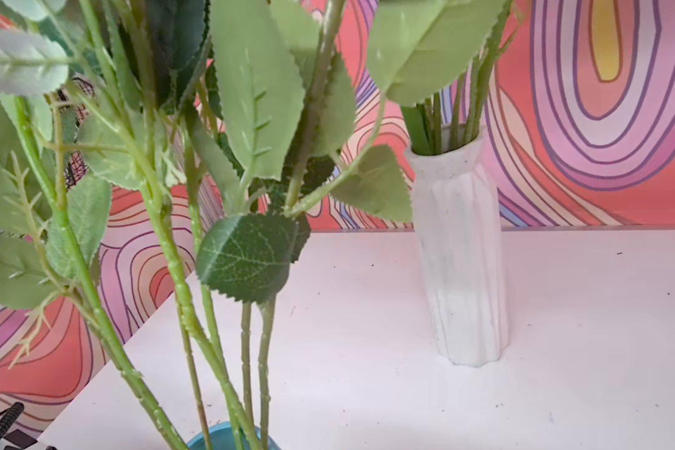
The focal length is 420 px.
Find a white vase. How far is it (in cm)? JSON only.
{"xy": [455, 196], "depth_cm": 37.3}
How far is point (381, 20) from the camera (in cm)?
13.0
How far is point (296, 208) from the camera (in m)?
0.146
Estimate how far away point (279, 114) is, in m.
0.126
